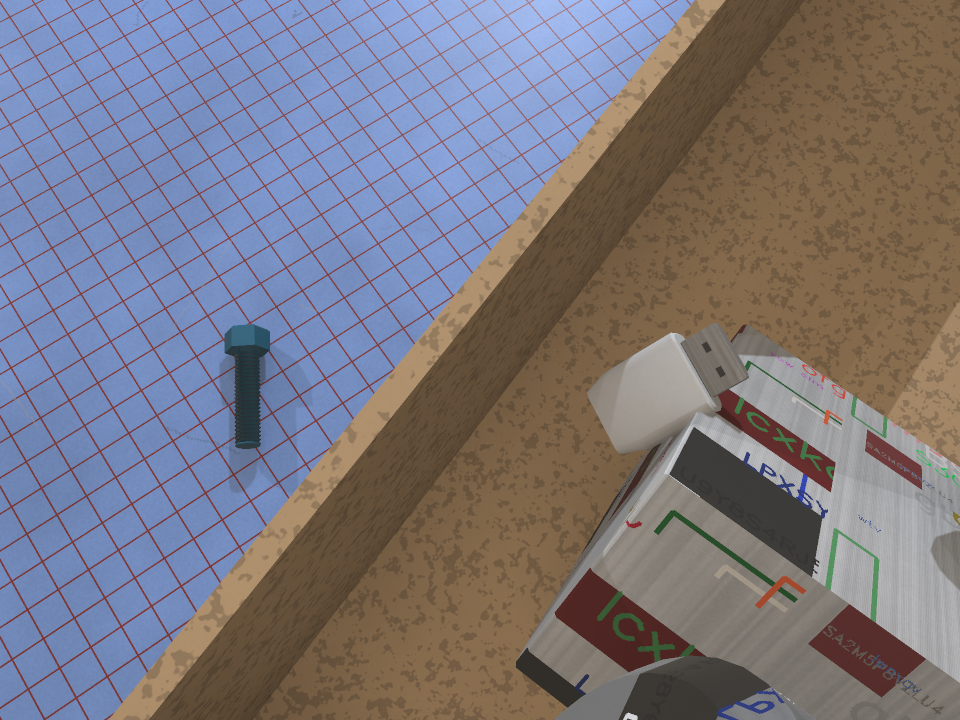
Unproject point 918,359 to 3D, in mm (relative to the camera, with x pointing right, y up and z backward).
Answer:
(144, 0, -303)

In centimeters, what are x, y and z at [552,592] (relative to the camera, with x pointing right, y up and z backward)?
(2.2, -7.0, -27.6)

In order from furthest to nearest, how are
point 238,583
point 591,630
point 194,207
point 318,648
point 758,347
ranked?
point 194,207, point 318,648, point 758,347, point 591,630, point 238,583

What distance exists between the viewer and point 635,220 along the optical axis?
31.4 centimetres

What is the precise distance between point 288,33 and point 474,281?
20.0 centimetres

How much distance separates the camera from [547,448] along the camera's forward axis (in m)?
0.289

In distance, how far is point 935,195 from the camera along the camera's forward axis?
1.054ft

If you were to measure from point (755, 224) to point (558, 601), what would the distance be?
0.167 meters

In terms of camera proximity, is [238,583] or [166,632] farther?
[166,632]

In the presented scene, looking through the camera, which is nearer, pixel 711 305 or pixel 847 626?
pixel 847 626

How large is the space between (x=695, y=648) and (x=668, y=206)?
0.174m

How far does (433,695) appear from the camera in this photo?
266mm

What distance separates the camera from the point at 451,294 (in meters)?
0.307

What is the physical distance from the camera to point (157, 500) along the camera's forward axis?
0.283 m

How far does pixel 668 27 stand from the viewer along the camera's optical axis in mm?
343

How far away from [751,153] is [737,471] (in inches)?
6.78

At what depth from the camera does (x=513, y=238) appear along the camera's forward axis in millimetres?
183

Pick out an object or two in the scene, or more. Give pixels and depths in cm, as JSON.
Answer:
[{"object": "bolt", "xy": [247, 379], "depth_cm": 28.6}]
